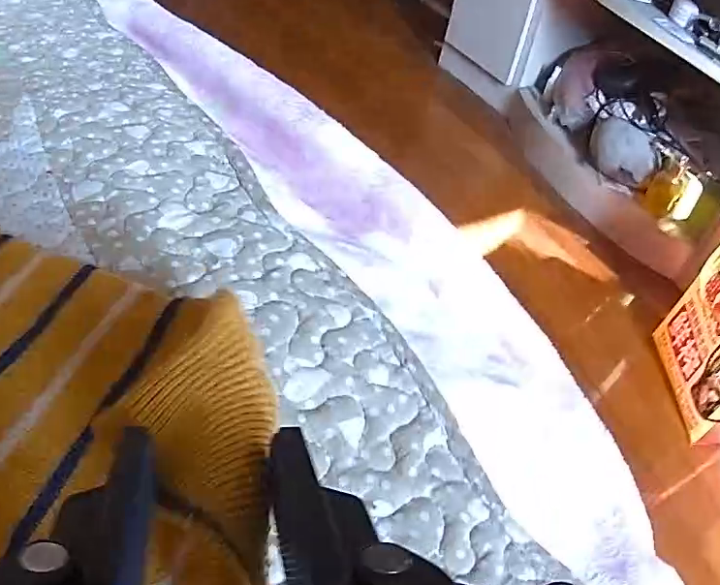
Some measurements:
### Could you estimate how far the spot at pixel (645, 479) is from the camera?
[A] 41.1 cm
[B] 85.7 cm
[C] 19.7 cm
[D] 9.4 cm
B

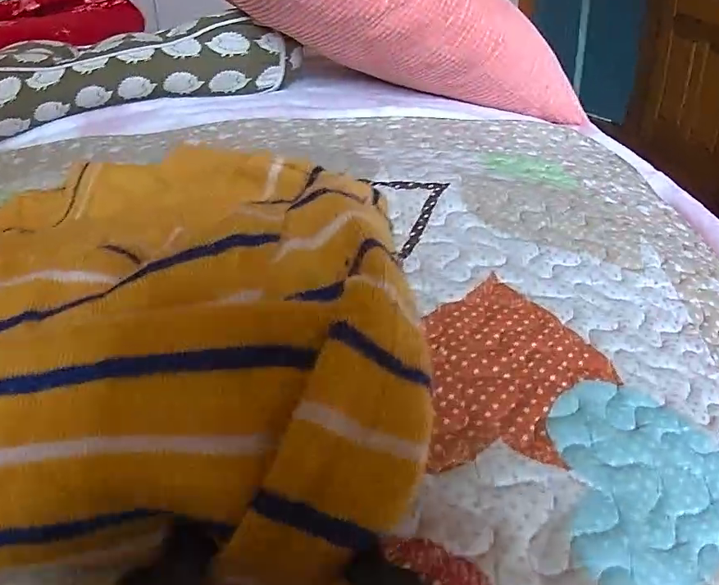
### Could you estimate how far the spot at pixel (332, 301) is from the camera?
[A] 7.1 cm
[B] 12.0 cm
B

